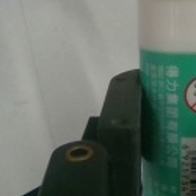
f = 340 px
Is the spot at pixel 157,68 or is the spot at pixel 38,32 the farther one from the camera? The spot at pixel 38,32
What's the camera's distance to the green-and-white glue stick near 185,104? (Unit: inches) 3.3 inches
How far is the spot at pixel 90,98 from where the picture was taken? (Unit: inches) 7.2 inches
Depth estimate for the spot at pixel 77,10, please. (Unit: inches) 8.4 inches
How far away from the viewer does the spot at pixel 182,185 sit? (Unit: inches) 3.6 inches
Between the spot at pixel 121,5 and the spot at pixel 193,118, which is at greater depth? The spot at pixel 121,5
